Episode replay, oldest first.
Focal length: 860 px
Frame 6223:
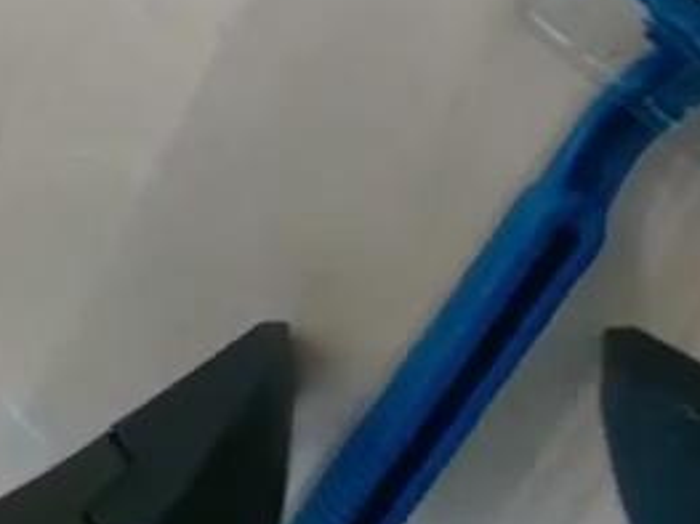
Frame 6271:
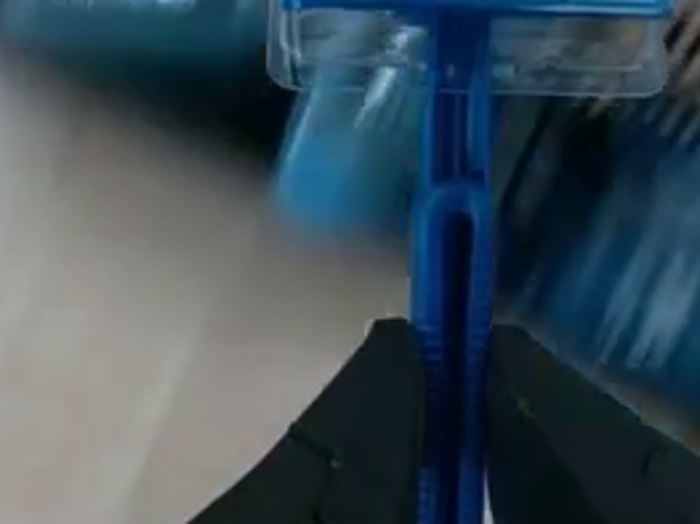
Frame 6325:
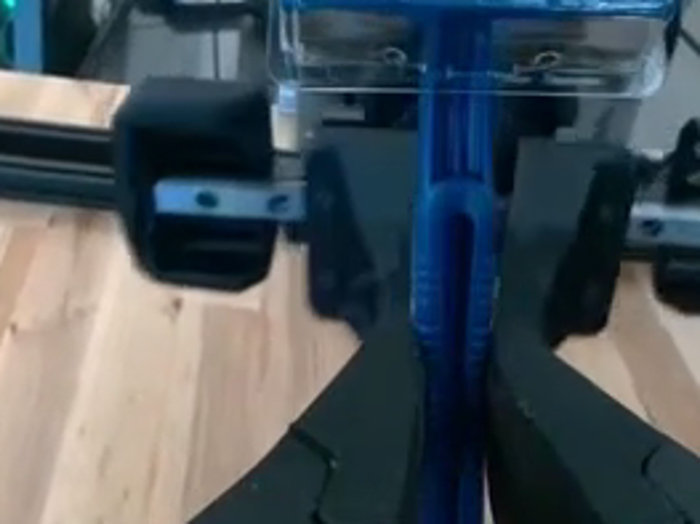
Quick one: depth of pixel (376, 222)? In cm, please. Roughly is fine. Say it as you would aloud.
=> Twenty-two centimetres.
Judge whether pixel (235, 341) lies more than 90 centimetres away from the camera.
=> Nope.
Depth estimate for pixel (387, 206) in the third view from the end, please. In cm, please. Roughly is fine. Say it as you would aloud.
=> Ten centimetres.
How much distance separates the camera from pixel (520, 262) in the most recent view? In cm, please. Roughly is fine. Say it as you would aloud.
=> Twenty-one centimetres.
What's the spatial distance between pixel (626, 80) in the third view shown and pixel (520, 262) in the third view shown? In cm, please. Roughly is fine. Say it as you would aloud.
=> Twelve centimetres.
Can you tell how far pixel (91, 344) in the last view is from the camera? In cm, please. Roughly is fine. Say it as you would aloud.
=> Forty-eight centimetres.
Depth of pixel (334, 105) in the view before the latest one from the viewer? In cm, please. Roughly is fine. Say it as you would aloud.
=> Seventeen centimetres.
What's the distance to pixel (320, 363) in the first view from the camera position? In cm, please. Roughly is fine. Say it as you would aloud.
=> Ten centimetres.
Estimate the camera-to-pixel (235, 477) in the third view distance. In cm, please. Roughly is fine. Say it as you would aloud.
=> Forty-two centimetres.
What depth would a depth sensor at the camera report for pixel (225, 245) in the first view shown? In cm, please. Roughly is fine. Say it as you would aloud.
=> Ten centimetres.
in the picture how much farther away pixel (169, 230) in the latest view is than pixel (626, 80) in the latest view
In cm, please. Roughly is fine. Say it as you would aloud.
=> Fifteen centimetres.
